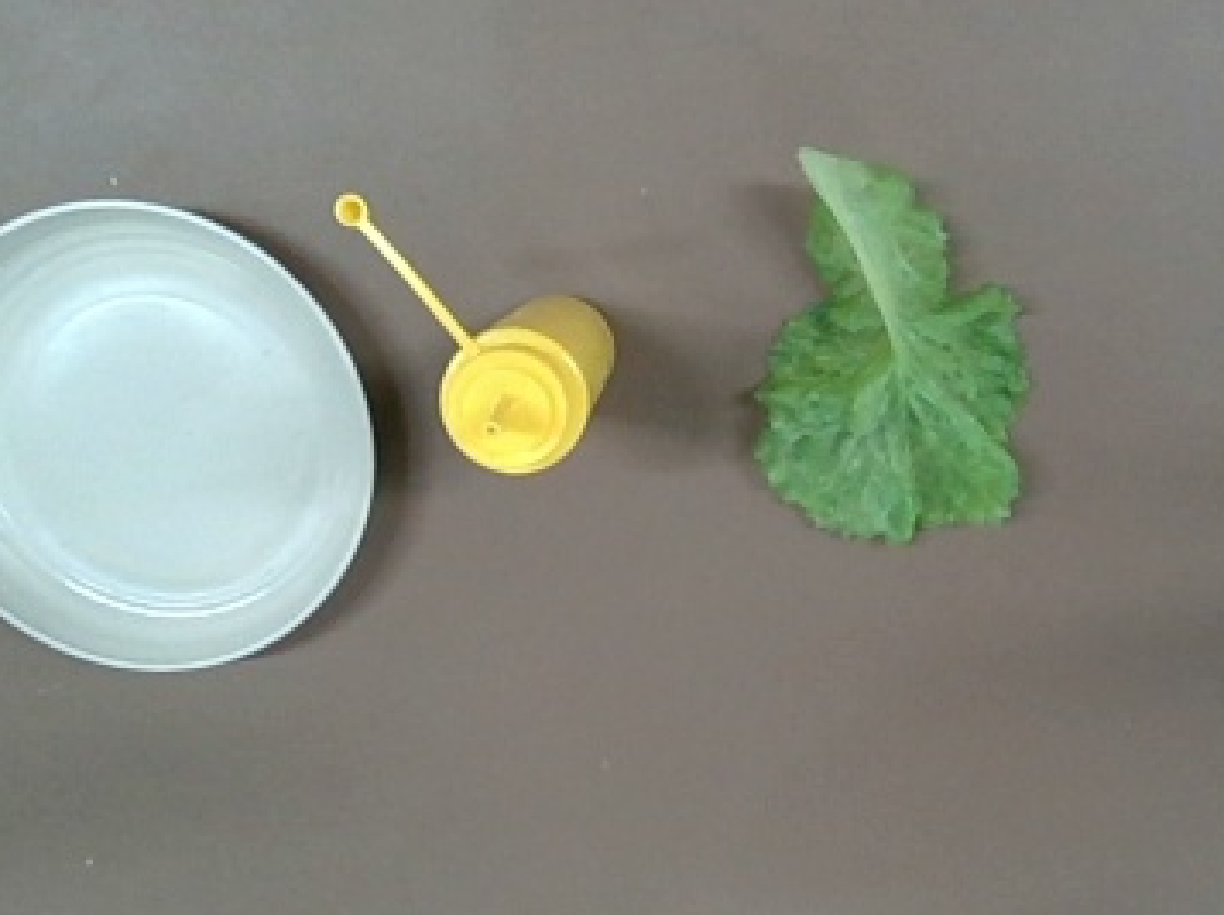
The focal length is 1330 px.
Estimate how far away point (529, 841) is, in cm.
61.5
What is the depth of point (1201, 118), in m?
0.54
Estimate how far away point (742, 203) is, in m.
0.55
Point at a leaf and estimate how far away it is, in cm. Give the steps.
Location: (893, 388)
Opposite edges: (870, 536), (931, 209)
Apparent span = sqrt((931 - 870)^2 + (536 - 209)^2) = 333 px
True span: about 13.8 cm
Distance from the camera = focal length * true span / apparent span = 1330 * 13.8 / 333 = 55.1 cm
